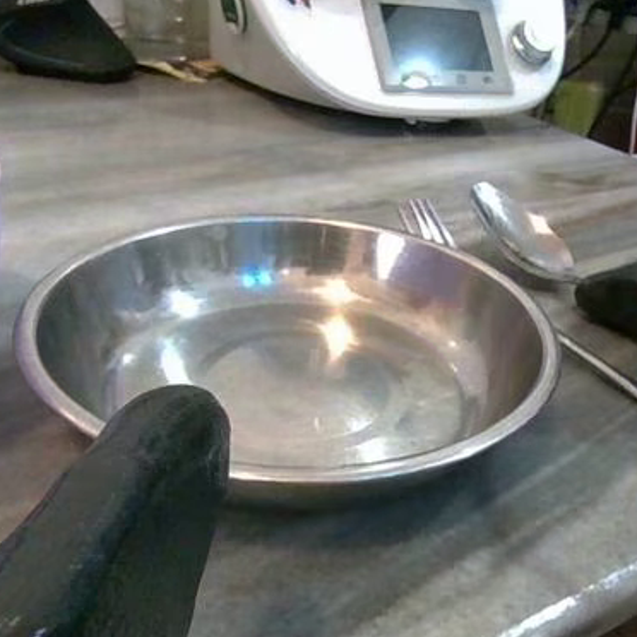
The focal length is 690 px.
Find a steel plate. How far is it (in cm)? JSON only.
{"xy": [297, 348], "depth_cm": 25.2}
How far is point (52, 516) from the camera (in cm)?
6.6
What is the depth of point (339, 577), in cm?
17.3
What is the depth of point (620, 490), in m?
0.21
